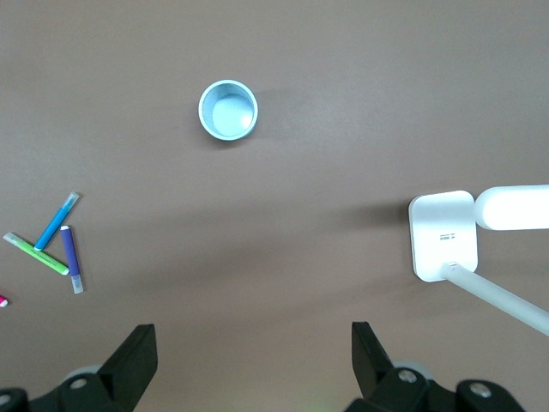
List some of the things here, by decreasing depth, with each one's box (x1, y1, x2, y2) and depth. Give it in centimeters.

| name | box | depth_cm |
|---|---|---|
| green marker | [3, 233, 69, 276] | 62.1 |
| white desk lamp | [409, 185, 549, 336] | 62.0 |
| blue marker | [60, 226, 83, 294] | 61.9 |
| blue marker | [34, 192, 80, 251] | 61.3 |
| light blue cup | [198, 80, 258, 141] | 59.8 |

